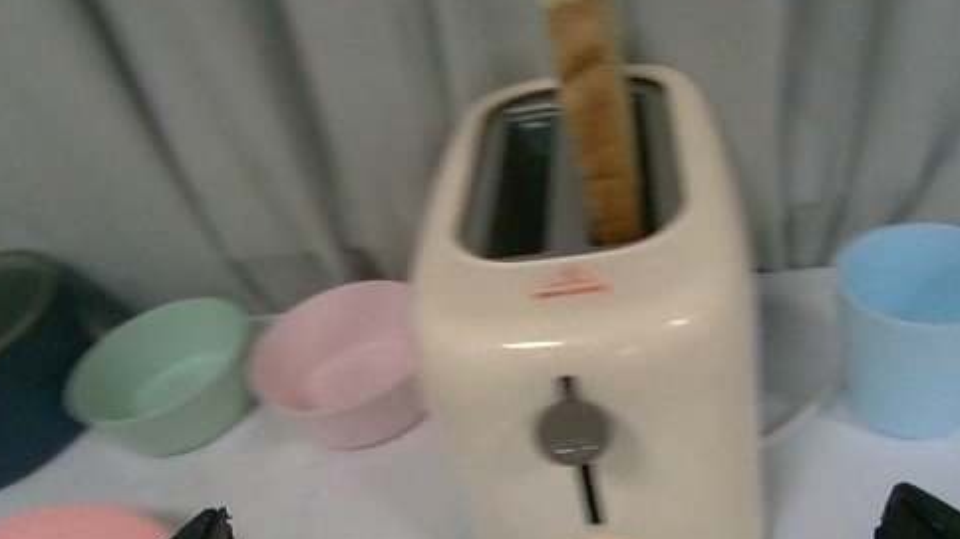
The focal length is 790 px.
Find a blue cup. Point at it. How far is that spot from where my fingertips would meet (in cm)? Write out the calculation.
Where the fingertips would meet: pixel (518, 513), depth ≈ 10.0 cm
Blue cup: pixel (929, 291), depth ≈ 37.5 cm
Forward = object depth - fingertip depth = 37.5 - 10.0 = 27.5 cm
Right of the fingertips ≈ 21.8 cm
Down from the fingertips ≈ -4.4 cm
Distance = √(forward² + right² + down²) = √(27.5² + 21.8² + (-4.4)²) = 35.4 cm
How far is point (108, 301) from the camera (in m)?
0.576
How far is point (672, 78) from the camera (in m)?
0.371
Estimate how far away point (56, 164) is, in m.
0.488
